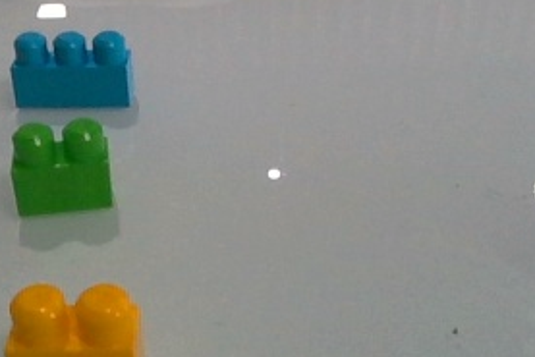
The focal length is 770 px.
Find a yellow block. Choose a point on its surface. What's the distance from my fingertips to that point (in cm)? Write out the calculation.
Where the fingertips would meet: at (254, 260), depth ≈ 10.2 cm
Yellow block: at (74, 344), depth ≈ 37.3 cm
Forward = object depth - fingertip depth = 37.3 - 10.2 = 27.1 cm
Right of the fingertips ≈ -6.3 cm
Down from the fingertips ≈ 9.8 cm
Total distance = sqrt(forward^2 + right^2 + down^2) = sqrt(27.1^2 + (-6.3)^2 + 9.8^2) = 29.5 cm
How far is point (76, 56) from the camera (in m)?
0.622
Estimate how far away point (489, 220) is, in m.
0.505
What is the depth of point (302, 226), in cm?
50.7
